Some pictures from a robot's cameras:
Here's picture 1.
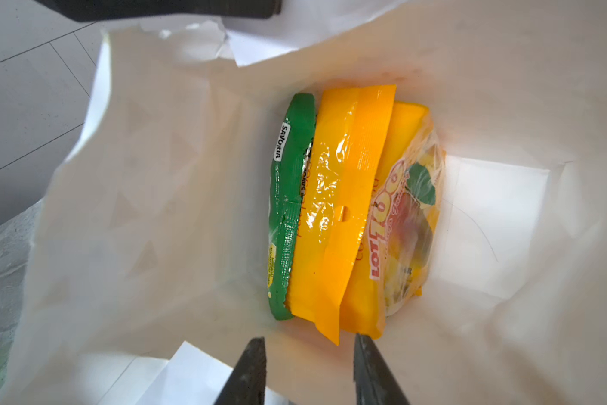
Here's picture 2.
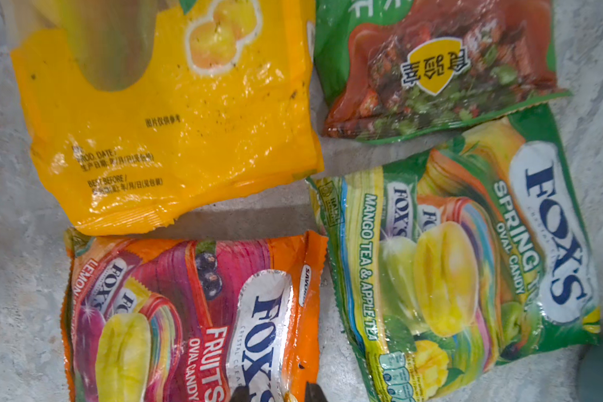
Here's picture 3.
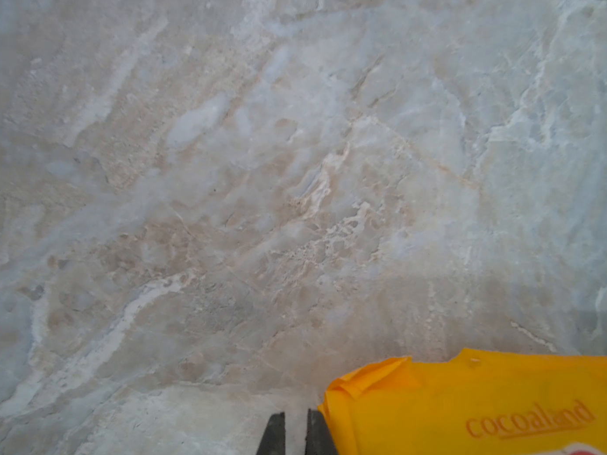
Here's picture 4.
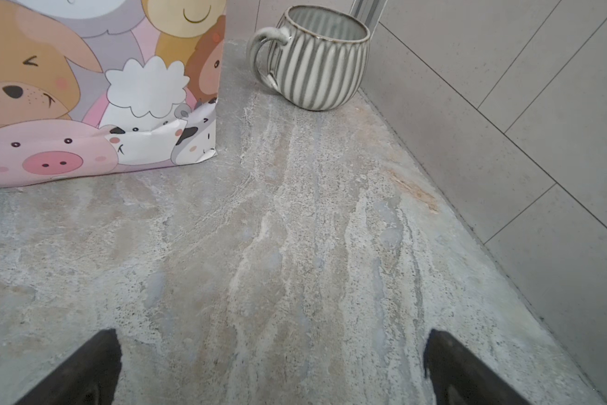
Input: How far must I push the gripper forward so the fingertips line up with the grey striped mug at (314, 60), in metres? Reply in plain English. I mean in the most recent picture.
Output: Looking down the gripper's axis, the fingertips are behind the grey striped mug at (314, 60) by 0.233m.
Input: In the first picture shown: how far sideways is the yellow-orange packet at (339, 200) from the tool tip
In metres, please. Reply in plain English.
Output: The horizontal offset in the image from the tool tip to the yellow-orange packet at (339, 200) is 0.019m right.
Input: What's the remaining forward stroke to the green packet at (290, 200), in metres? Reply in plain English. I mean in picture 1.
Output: The gripper's remaining advance to be level with the green packet at (290, 200) is 0.086m.
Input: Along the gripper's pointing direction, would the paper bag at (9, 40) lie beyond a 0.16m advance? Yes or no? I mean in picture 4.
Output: no
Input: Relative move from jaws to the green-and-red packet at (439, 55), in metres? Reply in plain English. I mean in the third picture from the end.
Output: The gripper-frame move from the fingertips to the green-and-red packet at (439, 55) is 0.086m right, 0.104m up and 0.105m forward.
